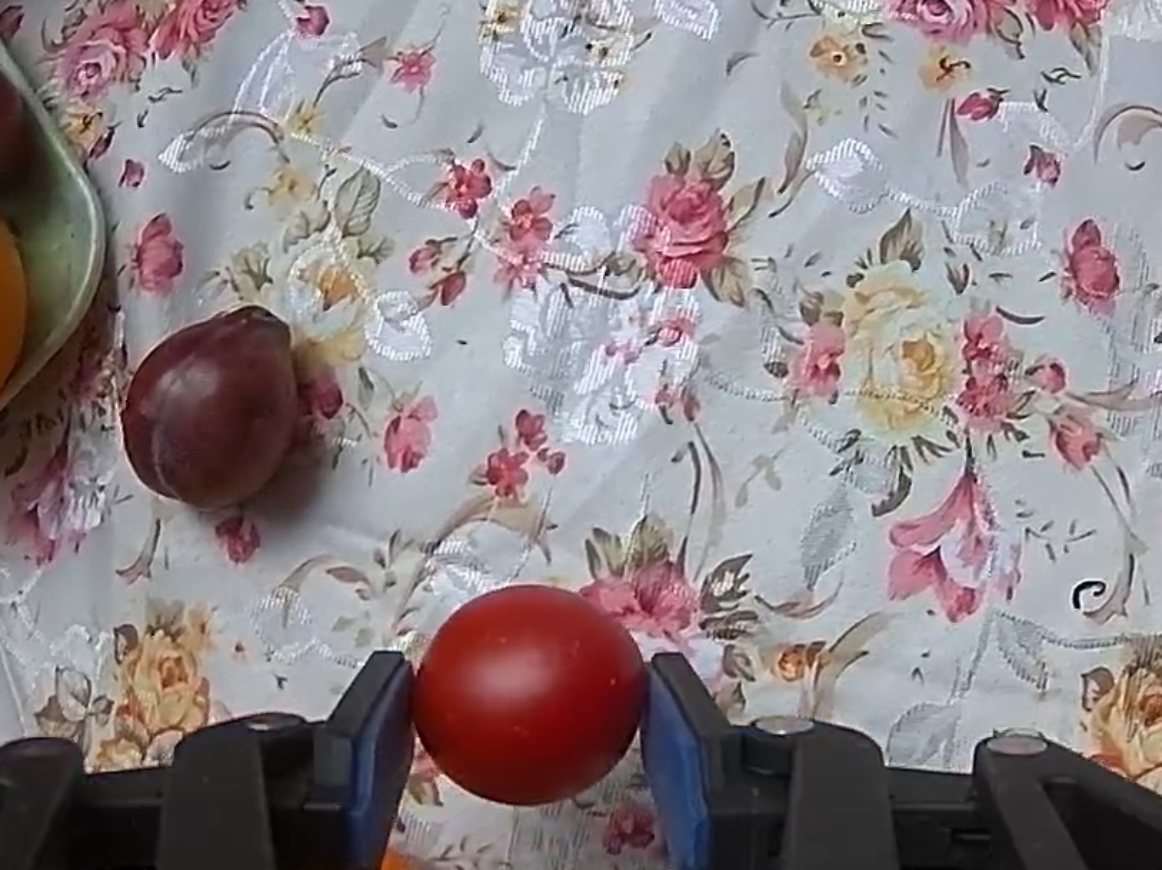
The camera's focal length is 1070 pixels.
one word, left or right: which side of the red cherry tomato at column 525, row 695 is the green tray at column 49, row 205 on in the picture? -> Left
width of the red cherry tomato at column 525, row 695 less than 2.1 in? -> Yes
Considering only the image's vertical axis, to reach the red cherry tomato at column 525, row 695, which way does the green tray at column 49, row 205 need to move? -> Down
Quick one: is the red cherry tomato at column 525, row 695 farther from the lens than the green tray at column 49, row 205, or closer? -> Closer
